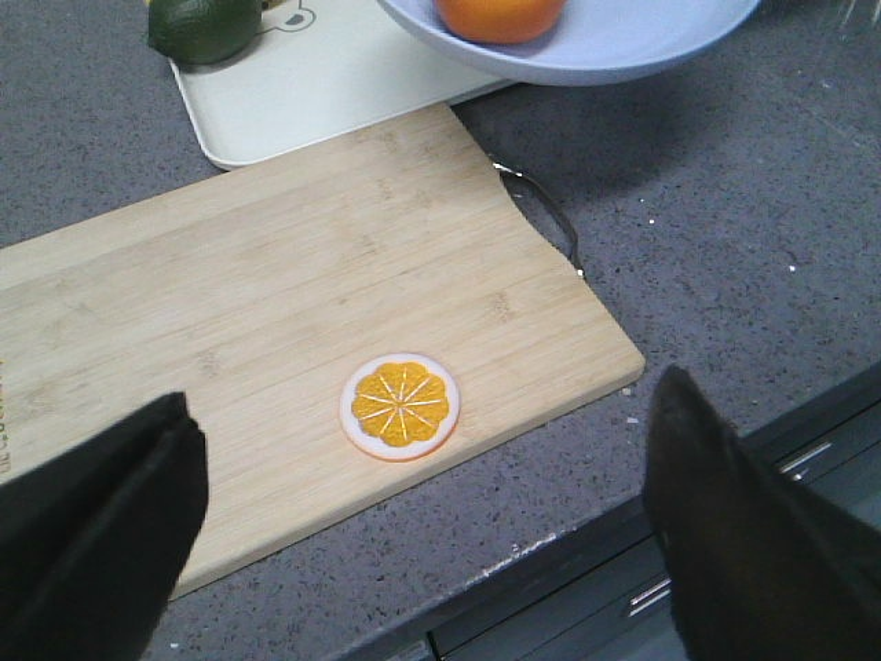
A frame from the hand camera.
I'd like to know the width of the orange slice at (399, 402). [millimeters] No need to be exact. Approximately 58 mm.
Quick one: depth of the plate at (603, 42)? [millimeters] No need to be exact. That's 385 mm.
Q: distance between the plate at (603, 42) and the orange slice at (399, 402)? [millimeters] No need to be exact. Around 233 mm, point to point.
